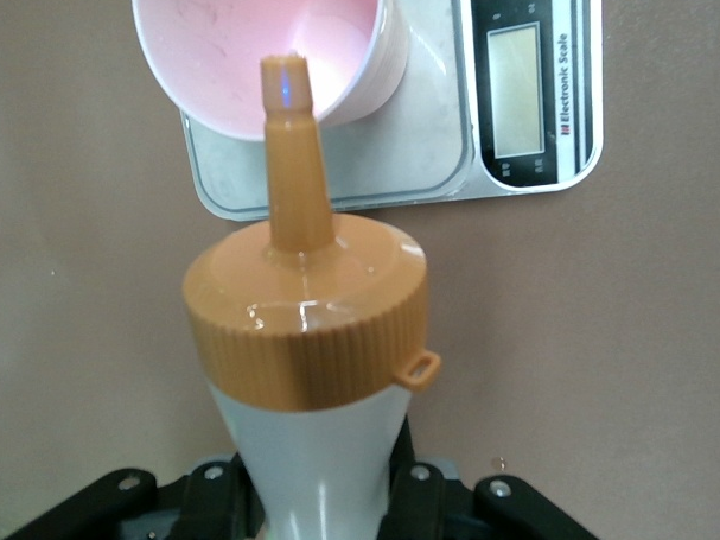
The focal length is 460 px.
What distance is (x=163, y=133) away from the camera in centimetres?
28.7

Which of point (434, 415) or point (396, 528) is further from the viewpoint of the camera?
point (434, 415)

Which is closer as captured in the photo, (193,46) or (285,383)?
(285,383)

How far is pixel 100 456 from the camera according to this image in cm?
38.7

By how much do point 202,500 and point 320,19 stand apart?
19.6 cm

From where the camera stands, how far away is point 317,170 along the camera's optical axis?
0.09 m

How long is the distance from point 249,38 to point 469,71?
0.09 meters

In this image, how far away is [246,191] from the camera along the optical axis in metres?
0.24

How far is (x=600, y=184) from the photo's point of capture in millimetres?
218

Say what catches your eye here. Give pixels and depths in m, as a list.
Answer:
- sauce bottle (305, 340): 0.078 m

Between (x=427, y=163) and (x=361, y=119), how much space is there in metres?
0.04

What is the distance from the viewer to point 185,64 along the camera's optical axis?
14.6 cm

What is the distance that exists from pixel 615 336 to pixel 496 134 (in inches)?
4.79

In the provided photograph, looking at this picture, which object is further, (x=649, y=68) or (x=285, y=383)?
(x=649, y=68)

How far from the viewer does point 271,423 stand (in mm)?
89

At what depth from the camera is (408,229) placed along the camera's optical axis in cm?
25.4

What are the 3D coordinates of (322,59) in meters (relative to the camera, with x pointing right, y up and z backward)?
(-0.017, 0.097, -0.211)

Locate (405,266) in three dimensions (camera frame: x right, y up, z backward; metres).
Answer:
(0.009, 0.001, -0.092)
